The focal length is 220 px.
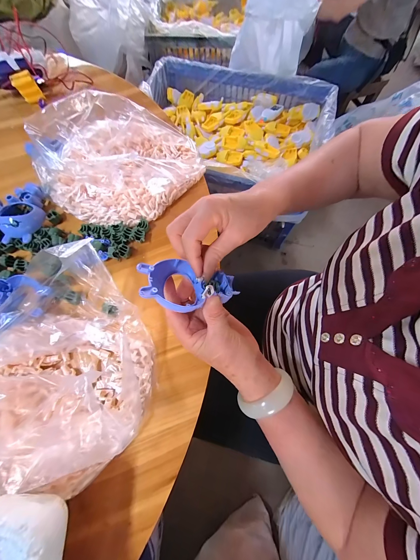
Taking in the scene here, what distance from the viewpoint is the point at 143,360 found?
0.260 meters

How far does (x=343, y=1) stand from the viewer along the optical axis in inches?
37.34

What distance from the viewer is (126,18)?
0.952 meters

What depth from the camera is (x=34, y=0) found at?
83.4 centimetres

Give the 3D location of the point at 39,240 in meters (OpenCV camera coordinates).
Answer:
(-0.248, -0.057, 0.315)

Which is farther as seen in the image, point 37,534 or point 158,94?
point 158,94

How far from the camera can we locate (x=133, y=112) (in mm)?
329

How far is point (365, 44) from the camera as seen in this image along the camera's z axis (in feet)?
3.623

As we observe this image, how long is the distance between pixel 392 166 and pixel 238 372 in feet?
0.921

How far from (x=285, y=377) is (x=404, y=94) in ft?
5.718

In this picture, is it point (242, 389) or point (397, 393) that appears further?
point (242, 389)

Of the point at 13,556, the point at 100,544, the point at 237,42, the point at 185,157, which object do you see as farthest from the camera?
the point at 237,42

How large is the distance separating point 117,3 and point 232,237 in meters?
1.536

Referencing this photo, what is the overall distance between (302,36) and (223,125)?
1.798ft

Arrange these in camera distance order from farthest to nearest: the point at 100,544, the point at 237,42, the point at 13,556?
1. the point at 237,42
2. the point at 100,544
3. the point at 13,556

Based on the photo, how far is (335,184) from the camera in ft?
0.950

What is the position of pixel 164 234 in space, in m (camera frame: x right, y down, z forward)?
(-0.069, -0.069, 0.326)

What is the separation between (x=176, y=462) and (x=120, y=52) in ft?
5.144

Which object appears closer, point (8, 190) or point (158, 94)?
point (8, 190)

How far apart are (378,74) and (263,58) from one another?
67.8cm

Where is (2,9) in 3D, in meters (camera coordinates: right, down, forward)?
(-0.763, -0.994, 0.795)

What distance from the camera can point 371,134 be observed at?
279mm

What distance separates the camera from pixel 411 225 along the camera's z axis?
19.4 centimetres
